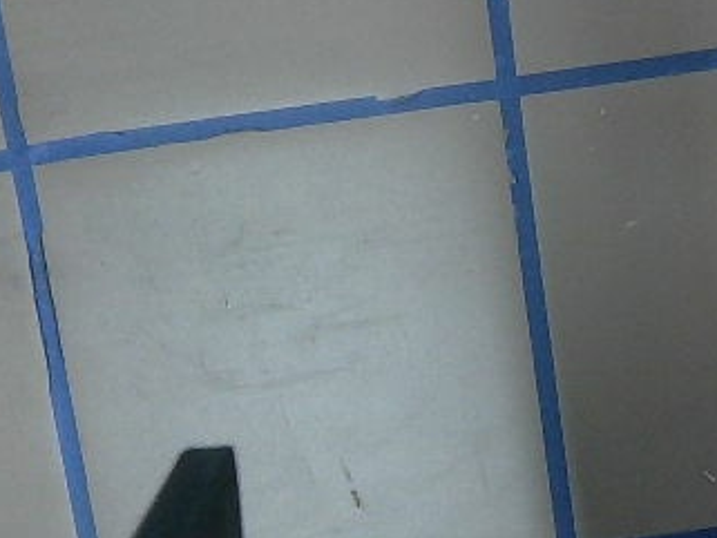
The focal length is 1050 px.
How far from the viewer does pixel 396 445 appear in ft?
1.706

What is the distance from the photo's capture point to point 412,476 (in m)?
0.522

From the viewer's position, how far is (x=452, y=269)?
50.3cm

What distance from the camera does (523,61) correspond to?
0.483 metres

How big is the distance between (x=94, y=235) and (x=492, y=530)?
241 mm

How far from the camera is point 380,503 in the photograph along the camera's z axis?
0.526m

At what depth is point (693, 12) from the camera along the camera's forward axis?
47.0 centimetres

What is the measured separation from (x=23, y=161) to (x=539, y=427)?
0.279 m

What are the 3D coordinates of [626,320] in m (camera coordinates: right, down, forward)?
(0.129, 0.025, 0.498)

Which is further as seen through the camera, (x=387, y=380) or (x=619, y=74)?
(x=387, y=380)

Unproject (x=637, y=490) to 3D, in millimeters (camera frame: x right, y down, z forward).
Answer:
(138, 109, 511)

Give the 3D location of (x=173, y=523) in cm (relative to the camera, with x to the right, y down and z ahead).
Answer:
(-2.1, 3.0, 12.7)

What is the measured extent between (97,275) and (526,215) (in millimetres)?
208

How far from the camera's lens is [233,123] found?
502 millimetres

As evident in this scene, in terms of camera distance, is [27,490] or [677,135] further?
[27,490]

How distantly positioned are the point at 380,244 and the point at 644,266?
127 millimetres

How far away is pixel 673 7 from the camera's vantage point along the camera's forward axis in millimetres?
471

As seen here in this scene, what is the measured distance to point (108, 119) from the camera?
50.9 cm

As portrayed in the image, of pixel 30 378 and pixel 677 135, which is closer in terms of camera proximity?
pixel 677 135

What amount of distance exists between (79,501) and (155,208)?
15.2 centimetres

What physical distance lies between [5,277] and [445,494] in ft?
0.780
